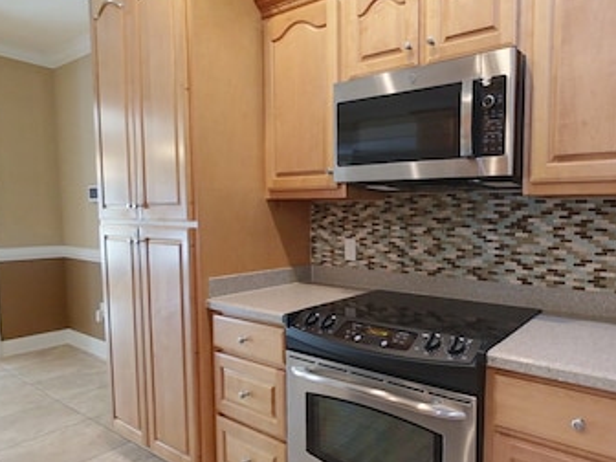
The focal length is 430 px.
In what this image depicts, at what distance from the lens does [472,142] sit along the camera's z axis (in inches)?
53.0

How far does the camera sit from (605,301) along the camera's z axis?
1375 mm

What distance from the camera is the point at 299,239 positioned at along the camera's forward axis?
7.96 feet

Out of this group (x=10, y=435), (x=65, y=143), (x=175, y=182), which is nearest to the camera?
(x=175, y=182)

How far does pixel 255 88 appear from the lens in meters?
2.19

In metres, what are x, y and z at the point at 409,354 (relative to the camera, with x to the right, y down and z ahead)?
(0.32, 0.38, 1.28)

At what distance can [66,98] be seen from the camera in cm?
457

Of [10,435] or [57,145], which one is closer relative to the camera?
[10,435]

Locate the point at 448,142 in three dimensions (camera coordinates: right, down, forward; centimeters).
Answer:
(49, -31, 142)

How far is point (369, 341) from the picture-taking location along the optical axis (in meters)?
1.41

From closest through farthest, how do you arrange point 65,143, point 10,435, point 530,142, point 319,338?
point 530,142 → point 319,338 → point 10,435 → point 65,143

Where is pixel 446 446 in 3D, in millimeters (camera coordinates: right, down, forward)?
(416, 643, 1206)

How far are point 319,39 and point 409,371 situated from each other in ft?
4.72

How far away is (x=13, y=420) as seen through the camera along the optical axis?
3.14 m

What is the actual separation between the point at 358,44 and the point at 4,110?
385cm

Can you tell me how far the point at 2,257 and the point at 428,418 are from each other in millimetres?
4353

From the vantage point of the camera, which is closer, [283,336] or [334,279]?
[283,336]

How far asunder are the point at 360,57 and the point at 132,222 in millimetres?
1357

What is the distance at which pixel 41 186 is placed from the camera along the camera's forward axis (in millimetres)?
4712

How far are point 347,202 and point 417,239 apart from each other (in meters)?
0.46

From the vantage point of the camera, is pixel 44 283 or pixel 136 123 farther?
pixel 44 283

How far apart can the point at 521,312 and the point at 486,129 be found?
717 millimetres

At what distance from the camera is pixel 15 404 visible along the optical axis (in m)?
3.41
